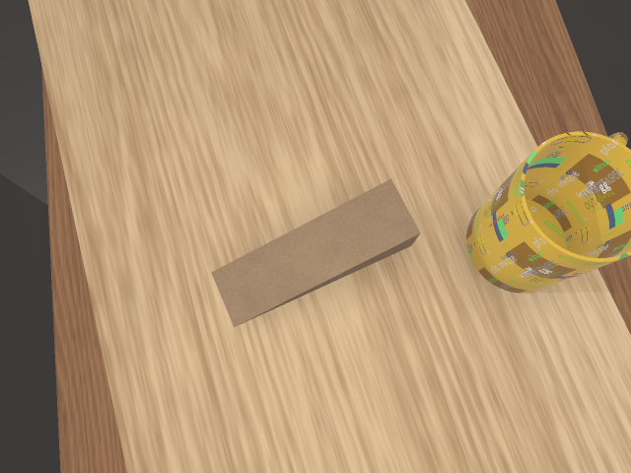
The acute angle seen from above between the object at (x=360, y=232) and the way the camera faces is 64 deg.
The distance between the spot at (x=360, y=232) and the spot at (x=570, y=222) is 17.6 cm.
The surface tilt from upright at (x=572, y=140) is 1 deg.
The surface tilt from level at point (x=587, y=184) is 90 deg.
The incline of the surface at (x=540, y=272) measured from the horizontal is 90 deg.
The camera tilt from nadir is 16 deg.
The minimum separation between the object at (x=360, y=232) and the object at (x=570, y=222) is 4.7 cm.
